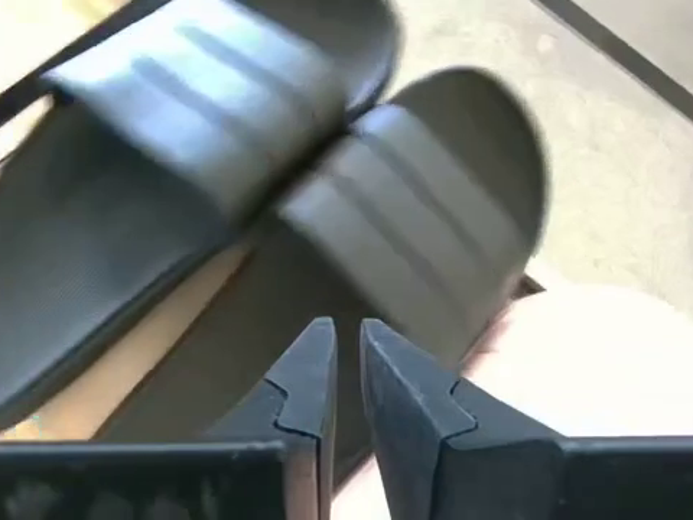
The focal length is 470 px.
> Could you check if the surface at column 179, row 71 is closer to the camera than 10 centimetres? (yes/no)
no
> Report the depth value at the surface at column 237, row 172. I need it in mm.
Roughly 178 millimetres from the viewpoint.
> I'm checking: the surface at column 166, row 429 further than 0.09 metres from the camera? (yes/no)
yes
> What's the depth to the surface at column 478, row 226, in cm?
About 18.1 centimetres.
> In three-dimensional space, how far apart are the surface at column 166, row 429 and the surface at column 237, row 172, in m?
About 0.100 metres, straight-line.
